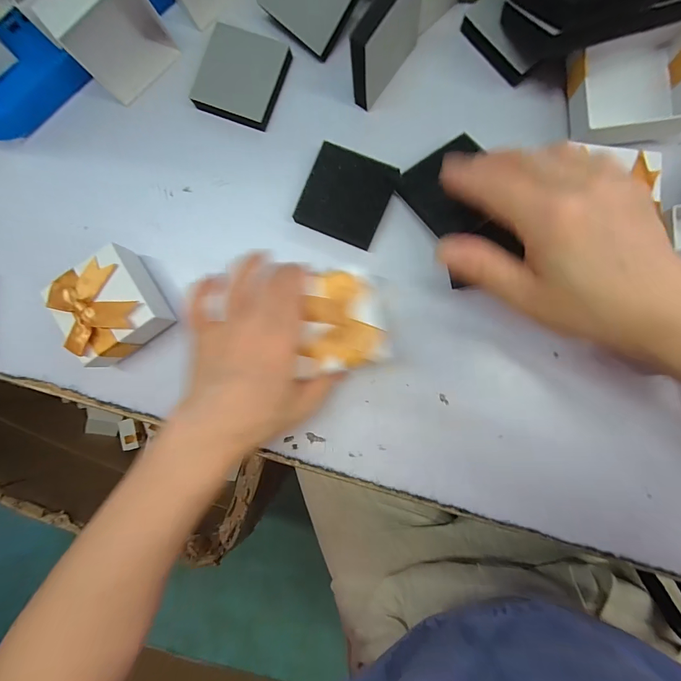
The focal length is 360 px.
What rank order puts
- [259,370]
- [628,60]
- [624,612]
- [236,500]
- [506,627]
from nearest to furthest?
1. [259,370]
2. [506,627]
3. [628,60]
4. [624,612]
5. [236,500]

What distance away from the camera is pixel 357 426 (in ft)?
0.950

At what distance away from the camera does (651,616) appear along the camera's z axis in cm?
32.7

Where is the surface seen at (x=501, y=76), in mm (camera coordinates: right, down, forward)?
(124, -203, 276)

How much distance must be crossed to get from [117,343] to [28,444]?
59.3 centimetres

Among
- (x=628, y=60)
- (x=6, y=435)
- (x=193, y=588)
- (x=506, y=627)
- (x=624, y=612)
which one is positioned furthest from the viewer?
(x=193, y=588)

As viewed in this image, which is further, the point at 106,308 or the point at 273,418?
the point at 106,308

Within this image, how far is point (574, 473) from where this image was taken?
0.274 metres

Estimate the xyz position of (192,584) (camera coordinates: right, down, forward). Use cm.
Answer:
(-41.3, 67.9, 100.2)

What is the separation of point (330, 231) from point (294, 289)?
0.070 m

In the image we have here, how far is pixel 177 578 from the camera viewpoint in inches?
38.27

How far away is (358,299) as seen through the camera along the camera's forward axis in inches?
9.87

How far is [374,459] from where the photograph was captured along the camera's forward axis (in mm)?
287

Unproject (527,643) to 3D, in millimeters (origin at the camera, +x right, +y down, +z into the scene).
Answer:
(119, 193, 229)

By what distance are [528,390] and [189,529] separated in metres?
0.257

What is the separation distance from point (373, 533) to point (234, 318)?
32.5cm

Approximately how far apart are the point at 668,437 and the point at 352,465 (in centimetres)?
23.5

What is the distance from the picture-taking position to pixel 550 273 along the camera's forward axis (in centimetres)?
17.0

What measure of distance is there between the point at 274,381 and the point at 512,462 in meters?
0.192

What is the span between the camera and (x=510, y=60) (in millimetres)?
265

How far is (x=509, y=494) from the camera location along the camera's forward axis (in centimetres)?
27.5

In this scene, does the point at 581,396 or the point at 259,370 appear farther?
the point at 581,396

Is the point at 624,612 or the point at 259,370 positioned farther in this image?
the point at 624,612
